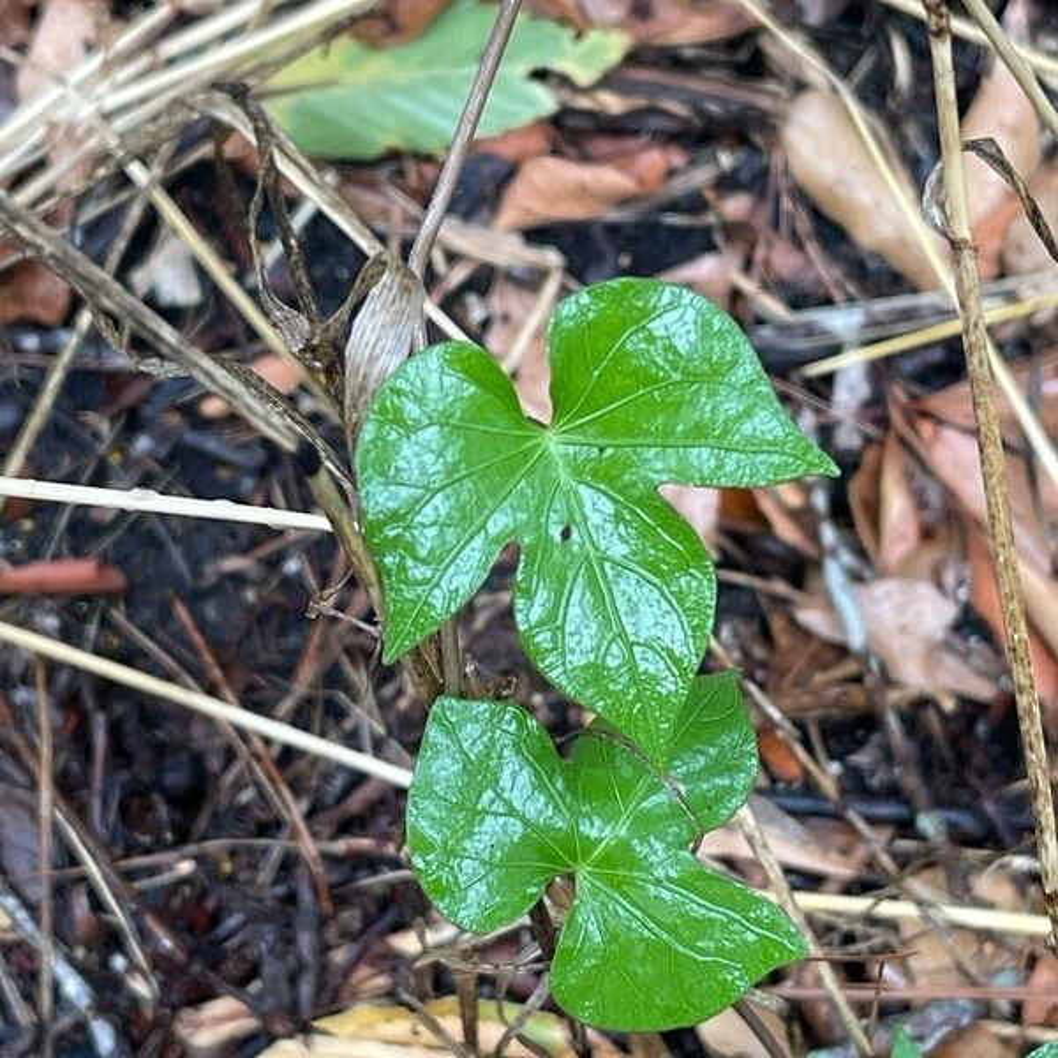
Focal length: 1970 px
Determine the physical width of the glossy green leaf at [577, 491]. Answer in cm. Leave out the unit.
6.2
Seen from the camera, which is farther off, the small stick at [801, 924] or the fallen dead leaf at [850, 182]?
fallen dead leaf
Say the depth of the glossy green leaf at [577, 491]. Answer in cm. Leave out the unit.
26.5
